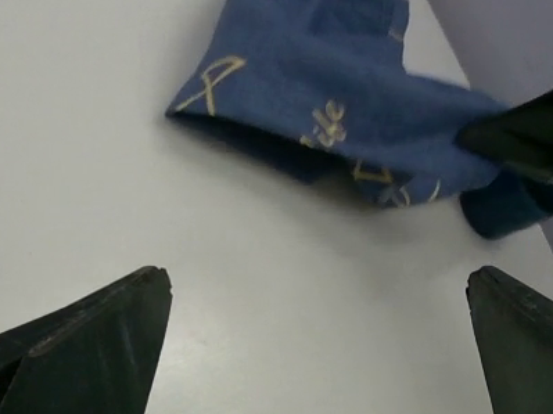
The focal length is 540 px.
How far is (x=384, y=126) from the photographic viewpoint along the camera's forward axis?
0.44 meters

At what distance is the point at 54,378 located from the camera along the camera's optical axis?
96 mm

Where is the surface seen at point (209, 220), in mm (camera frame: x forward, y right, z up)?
(411, -48, -11)

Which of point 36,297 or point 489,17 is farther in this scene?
point 489,17

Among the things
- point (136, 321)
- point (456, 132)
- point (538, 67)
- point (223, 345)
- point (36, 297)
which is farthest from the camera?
point (538, 67)

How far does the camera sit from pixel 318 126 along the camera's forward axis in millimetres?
438

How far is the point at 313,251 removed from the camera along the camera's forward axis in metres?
0.46

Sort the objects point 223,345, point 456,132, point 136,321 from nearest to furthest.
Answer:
point 136,321 < point 223,345 < point 456,132

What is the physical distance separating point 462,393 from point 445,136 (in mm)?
246

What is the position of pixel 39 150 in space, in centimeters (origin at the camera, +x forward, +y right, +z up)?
(35.9, -14.7, 3.5)

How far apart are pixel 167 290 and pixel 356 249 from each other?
35.2 centimetres

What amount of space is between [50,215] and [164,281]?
219 mm

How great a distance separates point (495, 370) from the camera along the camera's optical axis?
12.3 centimetres

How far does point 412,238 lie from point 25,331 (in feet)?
1.59

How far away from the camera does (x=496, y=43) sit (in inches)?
32.61

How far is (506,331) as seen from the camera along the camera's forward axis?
114mm

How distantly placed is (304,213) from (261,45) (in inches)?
5.72

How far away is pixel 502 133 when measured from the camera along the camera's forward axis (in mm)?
412

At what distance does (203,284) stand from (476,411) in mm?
298

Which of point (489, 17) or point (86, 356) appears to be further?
point (489, 17)

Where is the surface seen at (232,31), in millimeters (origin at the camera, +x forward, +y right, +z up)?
(455, -35, 145)

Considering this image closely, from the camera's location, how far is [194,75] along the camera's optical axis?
0.44 m

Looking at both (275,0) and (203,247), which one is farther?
(275,0)
